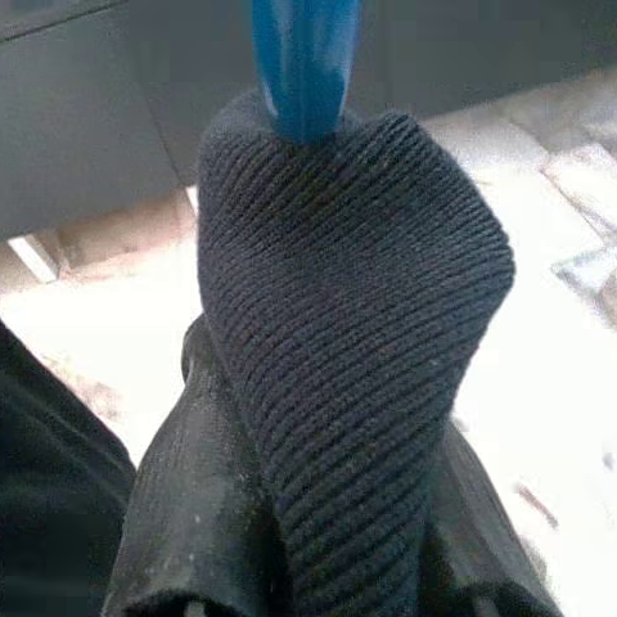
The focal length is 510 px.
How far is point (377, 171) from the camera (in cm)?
6.5
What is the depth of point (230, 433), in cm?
6.2
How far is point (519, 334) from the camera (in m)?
0.83
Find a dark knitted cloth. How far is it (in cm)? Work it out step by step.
Location: (356, 269)
Edges: (219, 355), (471, 355)
Apparent span = 471 - 219 = 252 px
Actual span ≈ 3.0 cm
Depth = focal length · actual span / apparent span = 510 · 3.0 / 252 = 6.1 cm
